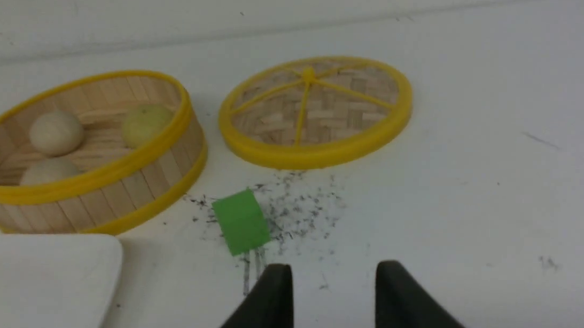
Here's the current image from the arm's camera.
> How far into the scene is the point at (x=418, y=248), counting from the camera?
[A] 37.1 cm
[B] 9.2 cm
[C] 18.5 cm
[A]
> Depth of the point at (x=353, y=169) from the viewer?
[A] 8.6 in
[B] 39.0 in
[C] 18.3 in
[C]
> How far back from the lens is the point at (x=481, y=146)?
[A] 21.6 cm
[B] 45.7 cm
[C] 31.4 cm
[B]
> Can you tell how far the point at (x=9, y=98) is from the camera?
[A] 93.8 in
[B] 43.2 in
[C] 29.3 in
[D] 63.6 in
[C]
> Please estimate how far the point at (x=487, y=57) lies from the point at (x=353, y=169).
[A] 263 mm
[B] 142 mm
[A]
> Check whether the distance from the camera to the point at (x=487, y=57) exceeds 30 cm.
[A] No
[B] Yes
[B]
